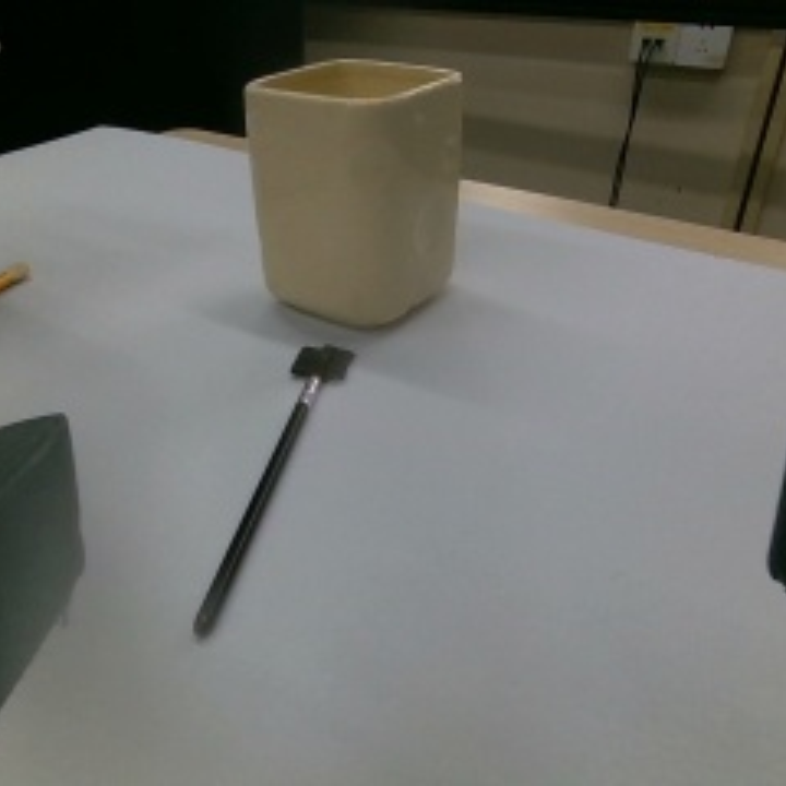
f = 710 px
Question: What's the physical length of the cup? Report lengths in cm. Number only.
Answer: 13.9

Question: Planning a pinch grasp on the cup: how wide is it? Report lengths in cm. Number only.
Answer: 9.8

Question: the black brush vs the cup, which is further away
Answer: cup

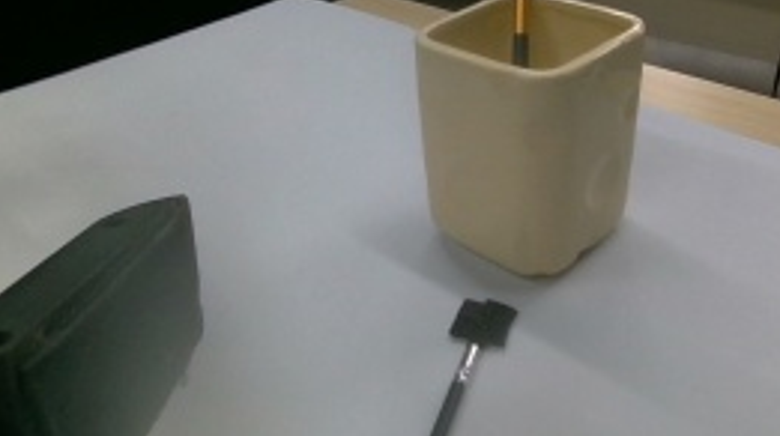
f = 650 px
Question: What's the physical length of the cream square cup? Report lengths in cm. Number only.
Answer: 13.5

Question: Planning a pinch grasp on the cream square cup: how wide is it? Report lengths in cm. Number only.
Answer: 9.6

